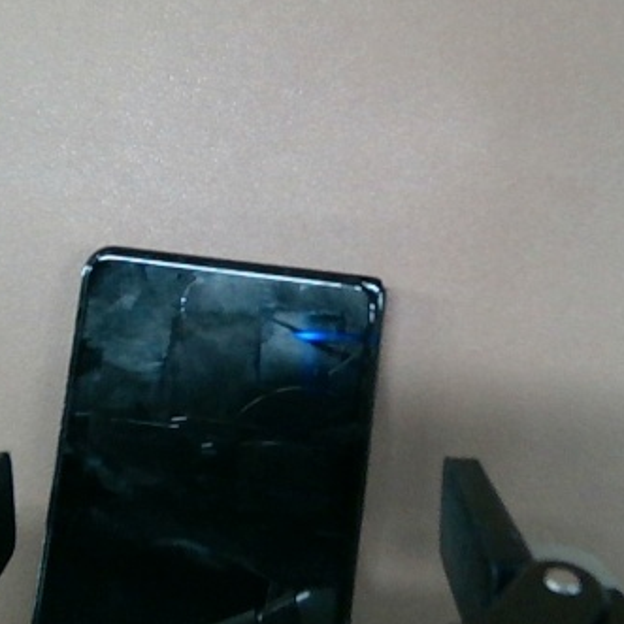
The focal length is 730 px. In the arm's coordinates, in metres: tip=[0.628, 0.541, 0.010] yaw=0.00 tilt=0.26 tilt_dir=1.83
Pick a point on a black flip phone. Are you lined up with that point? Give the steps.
Black flip phone: pixel (204, 519)
Spot straight below the gripper: (234, 475)
Error right in the picture ≈ -0.006 m
Error up in the picture ≈ -0.010 m
Picture right, in the arm's axes = (cos(yaw), sin(yaw)) = (cos(0.00), sin(0.00)) = (1.000, 0.000)
Picture up, in the arm's axes = (-sin(yaw), cos(yaw)) = (0.000, 1.000)
Move = error right × picture right + error up × picture up = -0.006 × (1.000, 0.000) + (-0.010) × (0.000, 1.000) = (-0.006, -0.010) m
New position = tip + move = (0.628, 0.541) + (-0.006, -0.010) = (0.622, 0.531) m
Distance to move = √((-0.006)² + (-0.010)²) = 0.012 m
Lined up (within 0.02 m)? 0.012 < 0.02, so yes
